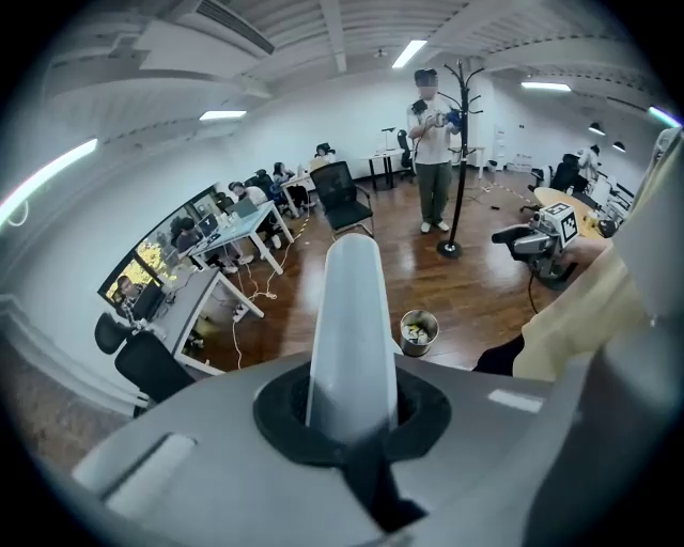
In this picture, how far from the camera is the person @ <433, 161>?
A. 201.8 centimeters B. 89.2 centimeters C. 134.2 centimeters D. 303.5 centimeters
C
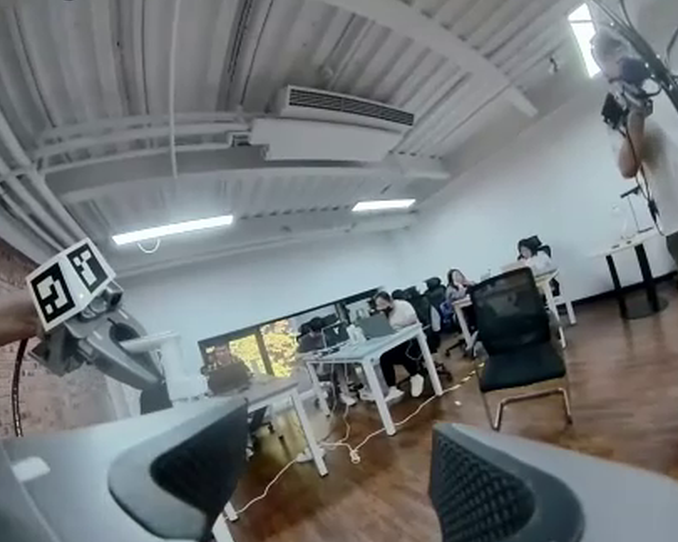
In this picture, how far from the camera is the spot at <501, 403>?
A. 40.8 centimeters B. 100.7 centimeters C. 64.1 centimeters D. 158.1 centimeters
D
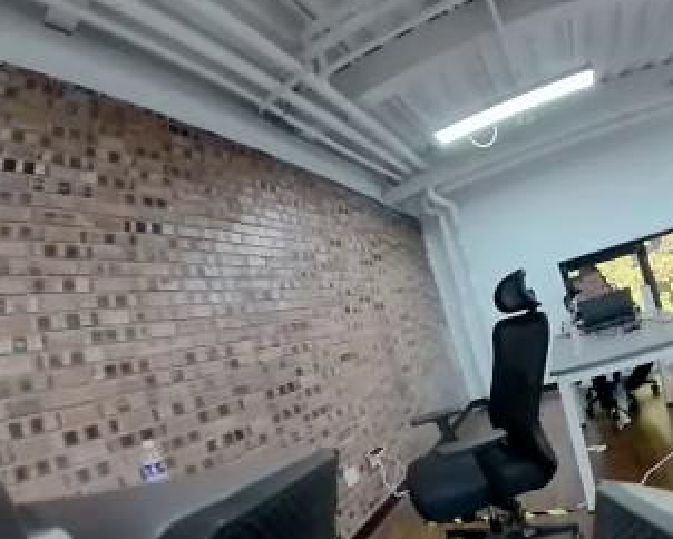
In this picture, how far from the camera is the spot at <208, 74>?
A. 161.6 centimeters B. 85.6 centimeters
A
